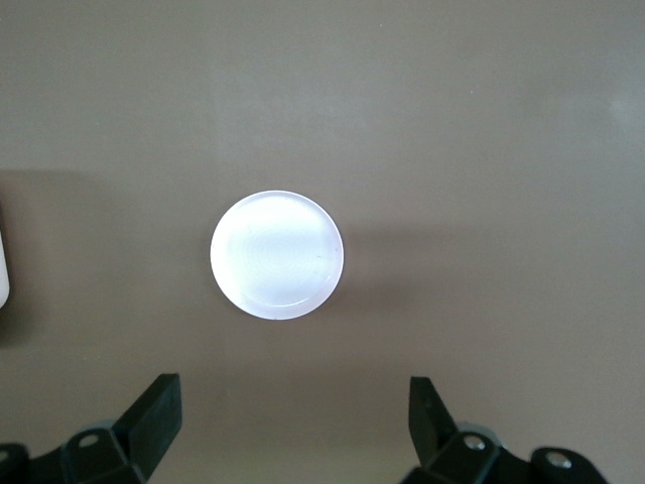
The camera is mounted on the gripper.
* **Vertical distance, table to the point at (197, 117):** 0 centimetres
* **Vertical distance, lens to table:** 55 centimetres
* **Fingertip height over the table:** 40 centimetres
